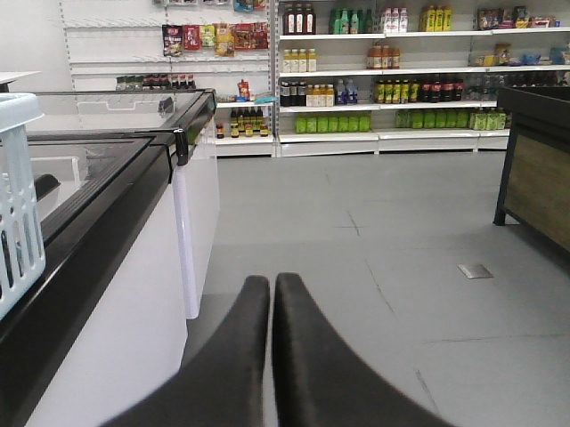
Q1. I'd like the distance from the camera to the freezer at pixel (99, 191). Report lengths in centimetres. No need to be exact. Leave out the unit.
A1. 63

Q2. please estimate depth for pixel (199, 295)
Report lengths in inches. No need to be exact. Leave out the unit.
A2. 48

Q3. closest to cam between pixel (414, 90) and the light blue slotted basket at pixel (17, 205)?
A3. light blue slotted basket at pixel (17, 205)

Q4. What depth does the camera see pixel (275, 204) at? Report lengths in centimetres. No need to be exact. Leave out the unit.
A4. 292

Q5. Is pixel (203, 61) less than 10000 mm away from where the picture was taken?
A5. yes

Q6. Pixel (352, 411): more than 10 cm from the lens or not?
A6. no

